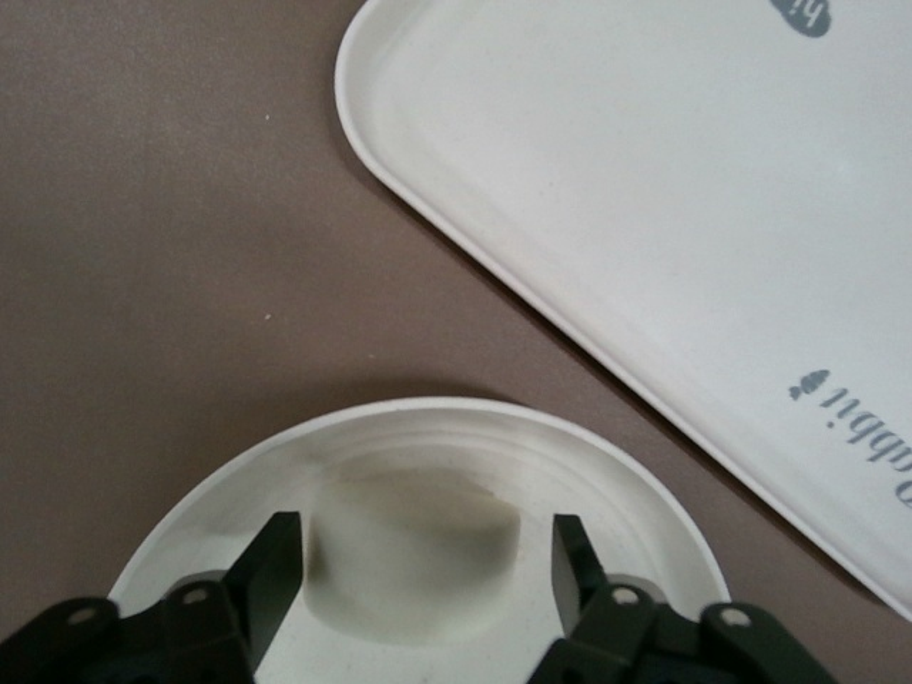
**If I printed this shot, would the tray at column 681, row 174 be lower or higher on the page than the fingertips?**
The tray at column 681, row 174 is higher in the shot.

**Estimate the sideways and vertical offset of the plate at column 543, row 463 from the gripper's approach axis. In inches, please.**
Go 1.4 in to the right and 1.0 in up.

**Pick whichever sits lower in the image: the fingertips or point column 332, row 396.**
In the image, the fingertips appear lower than point column 332, row 396.

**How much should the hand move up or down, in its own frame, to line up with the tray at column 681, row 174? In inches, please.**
The gripper's vertical error to the tray at column 681, row 174, expressed in its own frame, is 4.6 in up.

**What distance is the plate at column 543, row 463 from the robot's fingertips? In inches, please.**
1.8 in, roughly.

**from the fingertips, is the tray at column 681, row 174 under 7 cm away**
No.

